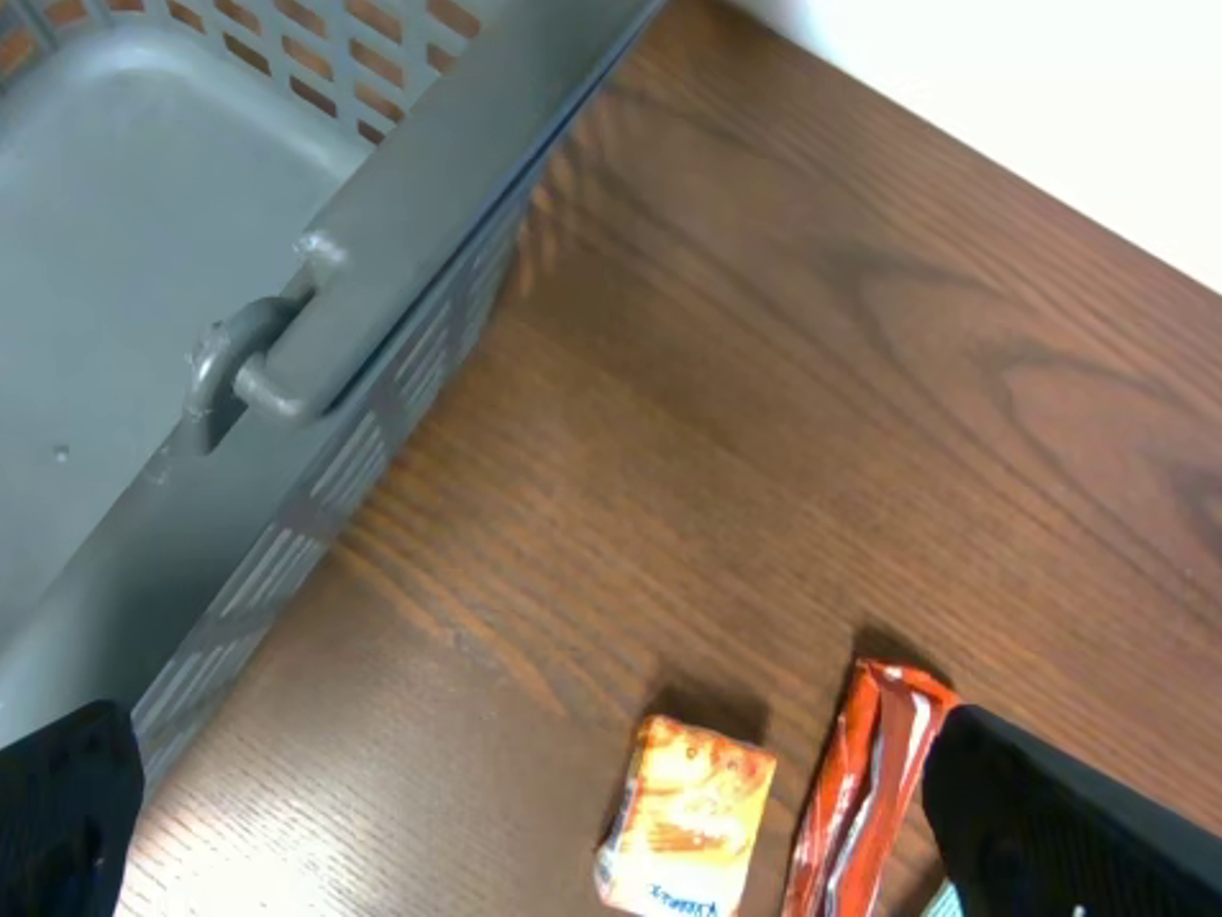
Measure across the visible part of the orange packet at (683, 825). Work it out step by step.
Physical size: about 5.3 cm
Opposite edges: (623, 807), (753, 847)
Apparent size = sqrt((753 - 623)^2 + (847 - 807)^2) = 136 px
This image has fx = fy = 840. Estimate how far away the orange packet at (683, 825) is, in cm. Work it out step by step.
Depth = focal length * physical size / apparent size = 840 * 5.3 / 136 = 32.7 cm
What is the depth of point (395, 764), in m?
0.352
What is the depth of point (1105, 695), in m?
0.374
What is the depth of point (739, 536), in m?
0.379
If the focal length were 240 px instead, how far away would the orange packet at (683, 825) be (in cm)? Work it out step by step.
Depth = focal length * physical size / apparent size = 240 * 5.3 / 136 = 9.4 cm
